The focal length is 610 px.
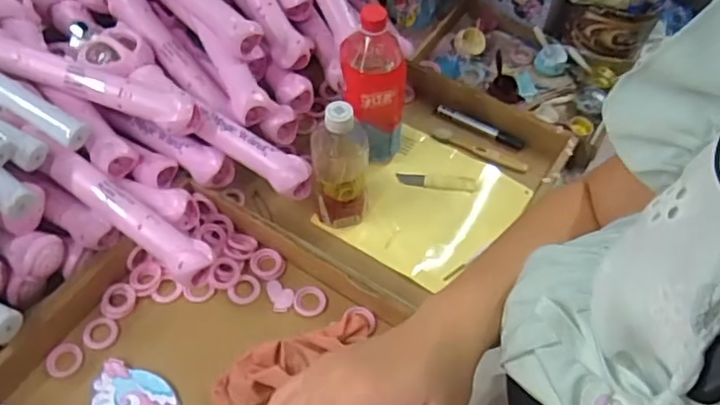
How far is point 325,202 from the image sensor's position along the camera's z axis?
71.8 cm

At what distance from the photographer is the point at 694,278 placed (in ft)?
0.780

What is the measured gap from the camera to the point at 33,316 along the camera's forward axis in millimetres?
670

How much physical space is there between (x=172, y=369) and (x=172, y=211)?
6.78 inches

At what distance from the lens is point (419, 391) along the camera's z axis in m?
0.292

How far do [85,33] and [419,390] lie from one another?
670mm

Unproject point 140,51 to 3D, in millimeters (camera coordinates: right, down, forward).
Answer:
(-273, -188, 756)

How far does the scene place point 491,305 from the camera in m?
0.356

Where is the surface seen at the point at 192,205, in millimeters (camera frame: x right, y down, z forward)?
(-196, 4, 710)

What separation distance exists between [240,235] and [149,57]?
9.94 inches

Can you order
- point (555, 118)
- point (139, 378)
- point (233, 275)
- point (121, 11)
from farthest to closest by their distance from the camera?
1. point (555, 118)
2. point (121, 11)
3. point (233, 275)
4. point (139, 378)

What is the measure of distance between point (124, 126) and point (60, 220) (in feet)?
0.461

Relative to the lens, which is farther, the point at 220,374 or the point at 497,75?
the point at 497,75

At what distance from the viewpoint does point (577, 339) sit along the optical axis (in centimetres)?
23.8

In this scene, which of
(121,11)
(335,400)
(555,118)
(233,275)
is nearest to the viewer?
(335,400)

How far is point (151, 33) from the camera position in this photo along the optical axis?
2.592ft

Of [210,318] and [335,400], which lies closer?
[335,400]

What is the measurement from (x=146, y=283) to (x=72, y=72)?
0.254m

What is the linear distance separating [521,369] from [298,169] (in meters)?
0.420

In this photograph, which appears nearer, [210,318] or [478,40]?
[210,318]

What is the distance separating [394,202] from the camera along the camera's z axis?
79.2 centimetres

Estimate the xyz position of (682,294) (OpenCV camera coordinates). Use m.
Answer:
(0.128, 0.037, 0.241)

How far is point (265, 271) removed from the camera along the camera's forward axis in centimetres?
72.7
